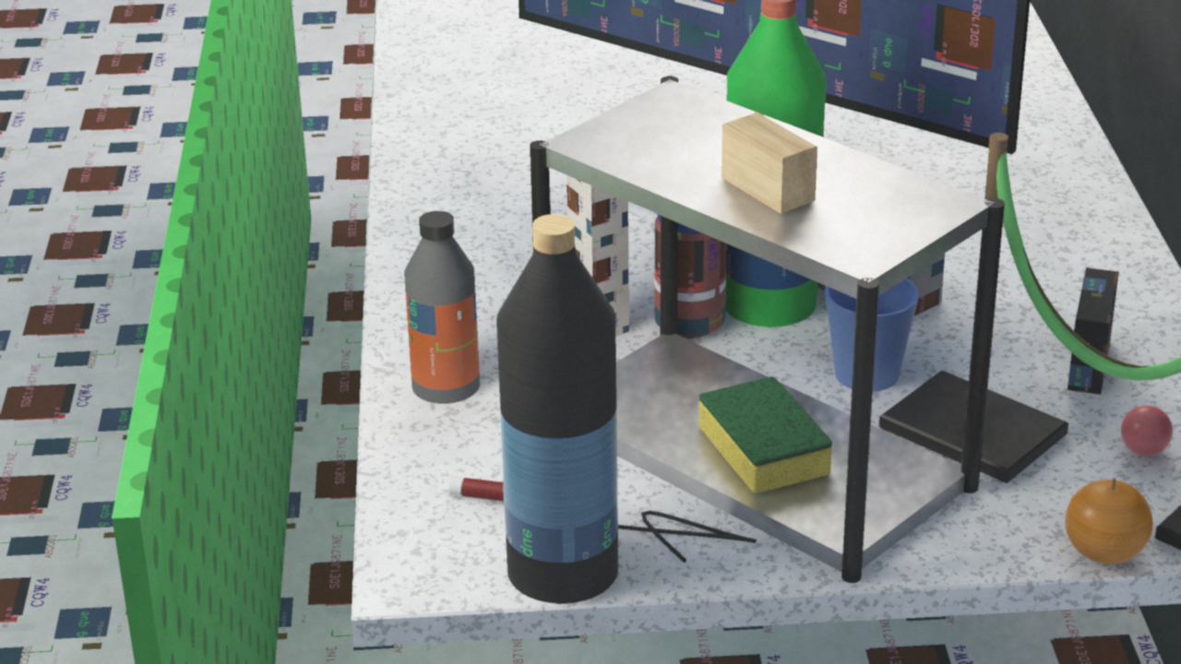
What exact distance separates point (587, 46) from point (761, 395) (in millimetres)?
824

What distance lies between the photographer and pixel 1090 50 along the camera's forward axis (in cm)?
280.8

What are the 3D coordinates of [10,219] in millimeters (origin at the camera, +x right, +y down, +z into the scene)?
(-905, -175, 3558)

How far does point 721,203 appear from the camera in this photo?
5.733 ft

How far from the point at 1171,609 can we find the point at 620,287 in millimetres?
885

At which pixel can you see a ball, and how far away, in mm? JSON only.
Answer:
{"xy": [1147, 431], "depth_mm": 1892}

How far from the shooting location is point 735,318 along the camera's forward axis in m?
2.114

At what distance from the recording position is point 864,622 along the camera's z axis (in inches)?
105.99

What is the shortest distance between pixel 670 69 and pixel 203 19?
183.1 cm

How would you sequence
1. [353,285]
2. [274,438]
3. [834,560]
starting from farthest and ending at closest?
[353,285] > [274,438] > [834,560]

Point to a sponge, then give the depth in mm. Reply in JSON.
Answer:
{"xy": [765, 434], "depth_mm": 1864}

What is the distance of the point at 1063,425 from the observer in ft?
6.345

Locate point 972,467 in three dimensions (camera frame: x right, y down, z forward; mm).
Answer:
(312, 110, 1863)

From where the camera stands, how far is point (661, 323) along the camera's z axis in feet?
6.751

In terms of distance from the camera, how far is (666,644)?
8.737 ft

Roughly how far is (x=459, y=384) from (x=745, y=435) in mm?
278

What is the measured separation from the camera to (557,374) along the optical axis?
165.1 cm

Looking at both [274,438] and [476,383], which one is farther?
[274,438]

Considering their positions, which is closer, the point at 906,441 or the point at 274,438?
the point at 906,441
